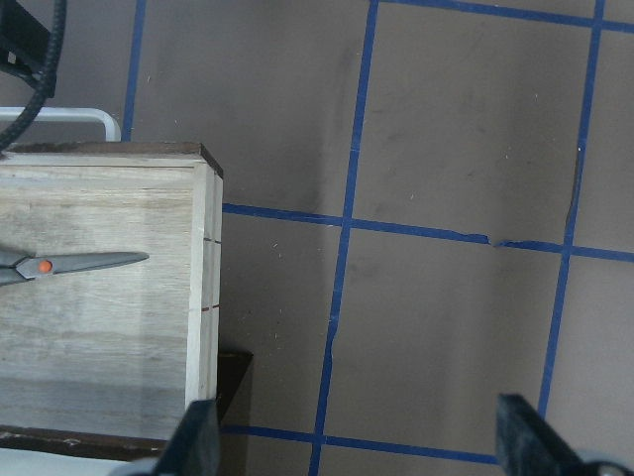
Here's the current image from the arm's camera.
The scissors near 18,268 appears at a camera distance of 14.8 inches.
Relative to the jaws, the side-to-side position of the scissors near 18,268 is 10.2 inches left.
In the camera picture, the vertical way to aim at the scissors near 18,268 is up.
